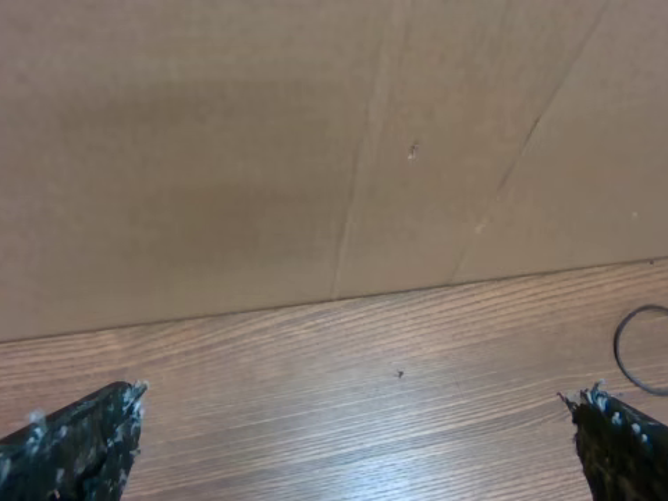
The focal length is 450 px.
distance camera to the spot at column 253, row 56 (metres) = 0.265
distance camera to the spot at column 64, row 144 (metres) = 0.296
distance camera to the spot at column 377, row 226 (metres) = 0.426
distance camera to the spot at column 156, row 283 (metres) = 0.440
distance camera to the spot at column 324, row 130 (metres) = 0.319
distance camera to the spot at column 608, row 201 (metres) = 0.458
